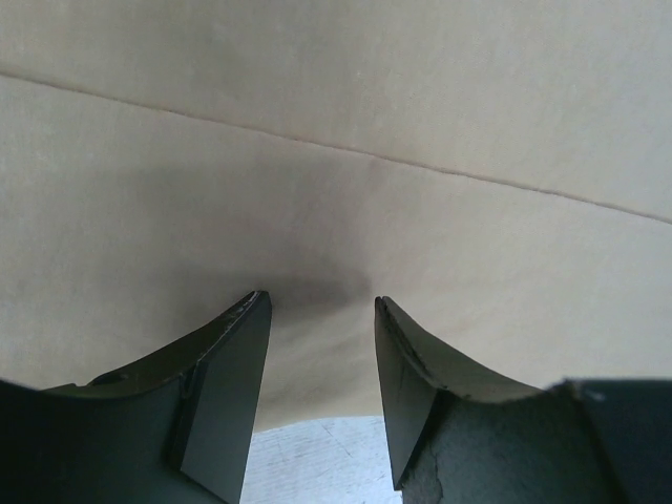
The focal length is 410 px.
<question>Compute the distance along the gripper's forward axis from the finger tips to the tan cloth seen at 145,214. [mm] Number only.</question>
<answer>10</answer>
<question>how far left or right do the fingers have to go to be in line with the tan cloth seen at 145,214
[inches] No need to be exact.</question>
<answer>2 left</answer>
